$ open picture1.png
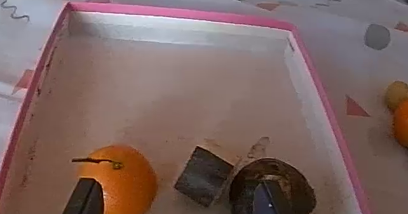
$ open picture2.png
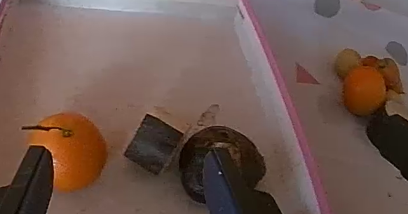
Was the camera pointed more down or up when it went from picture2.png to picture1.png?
Up.
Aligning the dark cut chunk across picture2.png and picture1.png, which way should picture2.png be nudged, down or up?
Down.
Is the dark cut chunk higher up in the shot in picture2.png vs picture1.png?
Yes.
